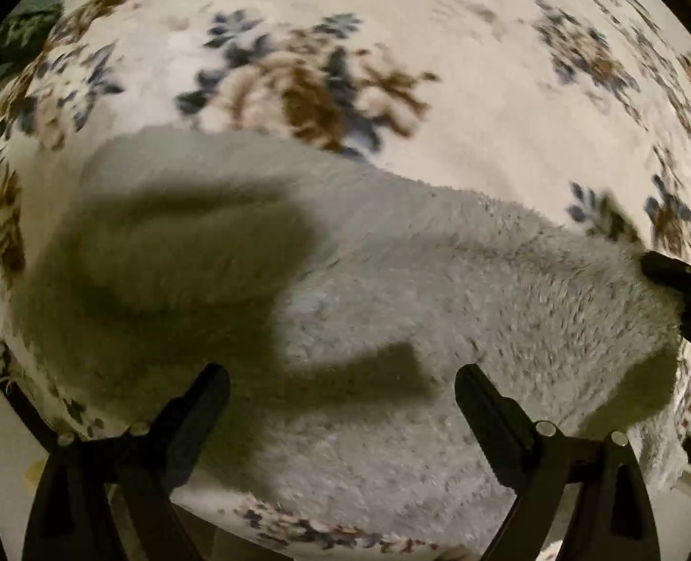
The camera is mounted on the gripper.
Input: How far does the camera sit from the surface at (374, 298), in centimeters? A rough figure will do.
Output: 16 centimeters
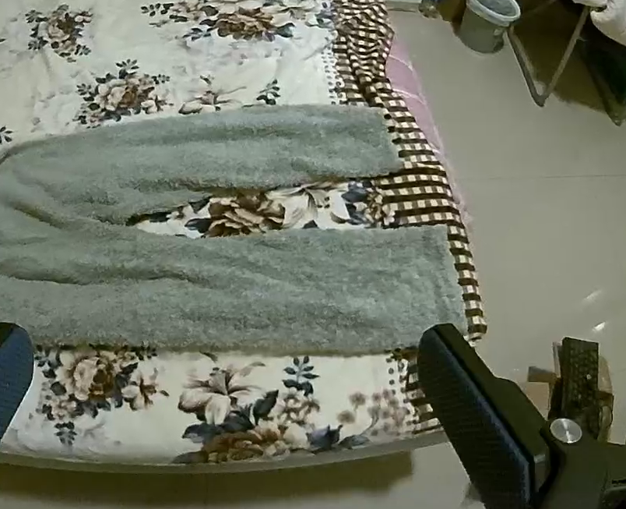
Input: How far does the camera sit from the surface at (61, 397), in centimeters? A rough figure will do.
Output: 66 centimeters
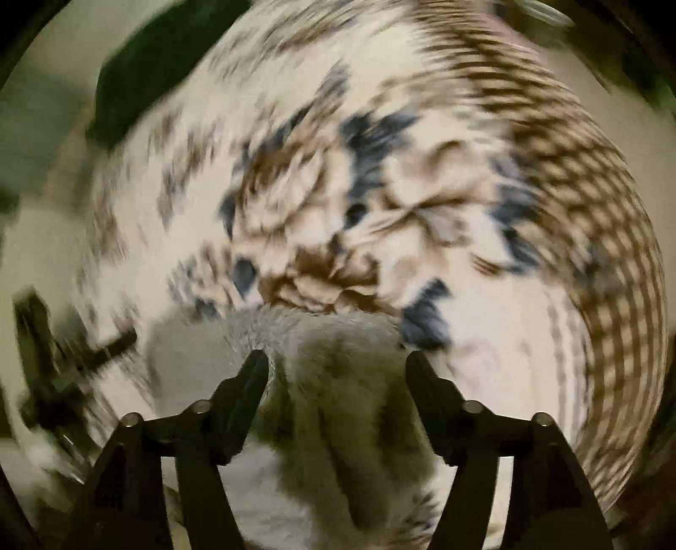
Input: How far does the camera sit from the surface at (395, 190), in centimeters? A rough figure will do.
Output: 17 centimeters
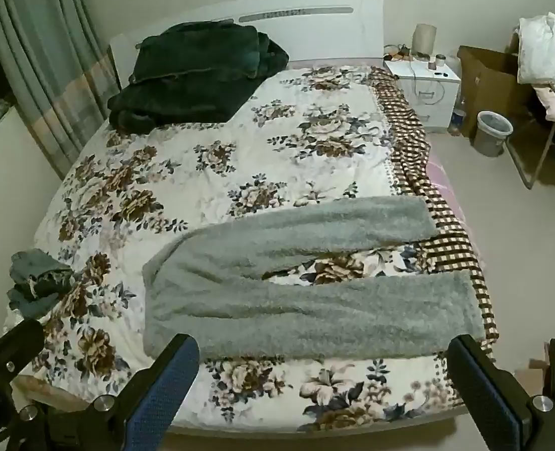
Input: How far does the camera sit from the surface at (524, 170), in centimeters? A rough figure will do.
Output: 153 centimeters
